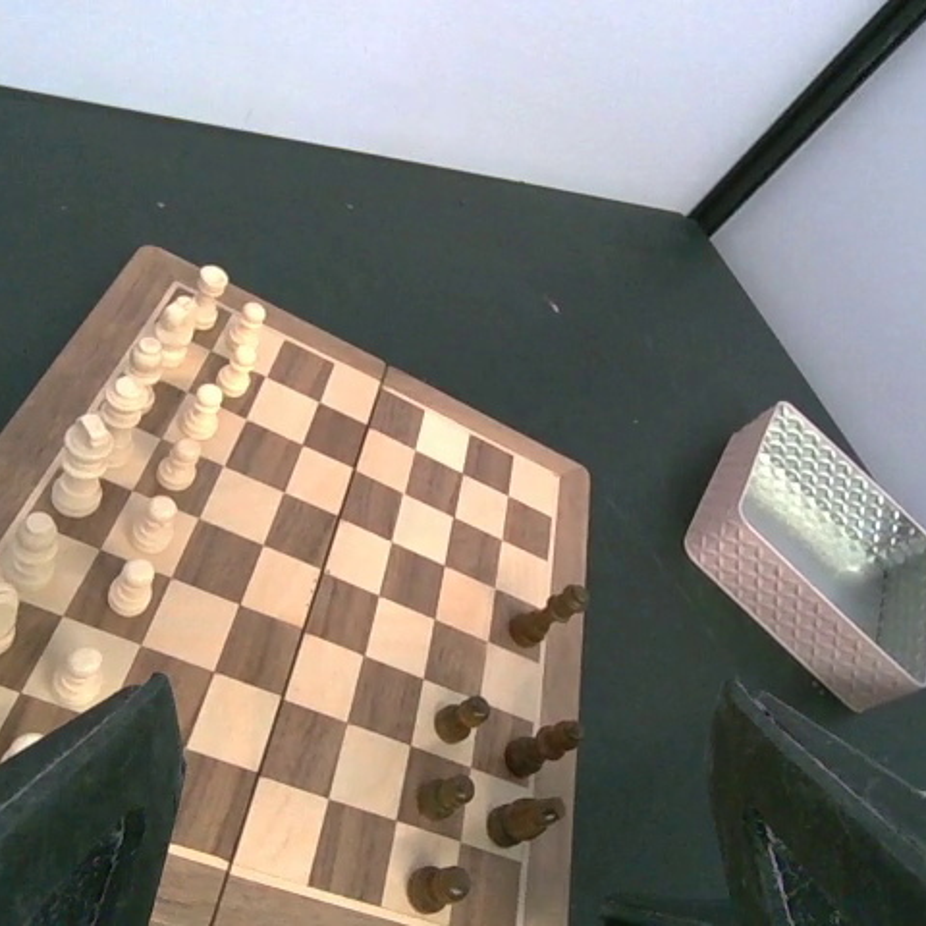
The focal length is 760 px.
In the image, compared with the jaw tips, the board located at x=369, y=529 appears higher.
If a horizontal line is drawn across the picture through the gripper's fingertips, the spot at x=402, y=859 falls below it.
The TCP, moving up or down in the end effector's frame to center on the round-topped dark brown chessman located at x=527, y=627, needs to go 15.8 cm down.
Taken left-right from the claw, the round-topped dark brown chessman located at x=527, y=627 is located 3.7 cm to the right.
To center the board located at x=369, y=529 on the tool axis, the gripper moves 4.0 cm to the left and 11.4 cm down.
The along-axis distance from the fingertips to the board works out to 24.5 cm.
